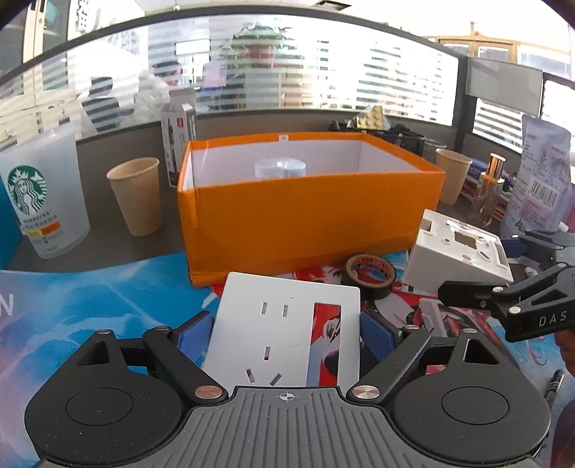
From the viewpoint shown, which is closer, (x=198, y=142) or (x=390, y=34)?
(x=198, y=142)

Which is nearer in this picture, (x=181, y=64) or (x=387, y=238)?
(x=387, y=238)

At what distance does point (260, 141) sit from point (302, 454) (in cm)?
38.9

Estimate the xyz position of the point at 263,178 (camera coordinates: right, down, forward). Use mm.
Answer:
(-30, -83, 308)

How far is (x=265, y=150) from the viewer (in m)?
0.383

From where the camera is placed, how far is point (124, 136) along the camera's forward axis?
40.5 centimetres

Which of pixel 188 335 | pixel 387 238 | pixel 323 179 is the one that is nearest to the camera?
pixel 188 335

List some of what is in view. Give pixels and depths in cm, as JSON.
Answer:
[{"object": "paper cup", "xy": [137, 196], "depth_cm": 29.8}, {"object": "flat white socket cover plate", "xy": [284, 324], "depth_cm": 14.3}, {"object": "wall box", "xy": [462, 256], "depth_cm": 16.3}, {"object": "open orange box", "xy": [306, 212], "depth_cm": 23.6}]

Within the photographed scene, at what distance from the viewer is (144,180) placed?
29.4cm

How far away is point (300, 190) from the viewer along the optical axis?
223 mm

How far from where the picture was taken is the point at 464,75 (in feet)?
1.620

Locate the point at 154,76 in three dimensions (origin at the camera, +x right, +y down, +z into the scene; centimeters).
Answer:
(-24.4, -31.2, 36.9)

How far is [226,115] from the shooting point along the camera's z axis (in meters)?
0.447

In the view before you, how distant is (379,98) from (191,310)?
0.554 meters

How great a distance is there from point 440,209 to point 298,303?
39.1 centimetres

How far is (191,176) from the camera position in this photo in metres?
0.341

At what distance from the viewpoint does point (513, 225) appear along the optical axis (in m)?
0.303

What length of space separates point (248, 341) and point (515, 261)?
39.7cm
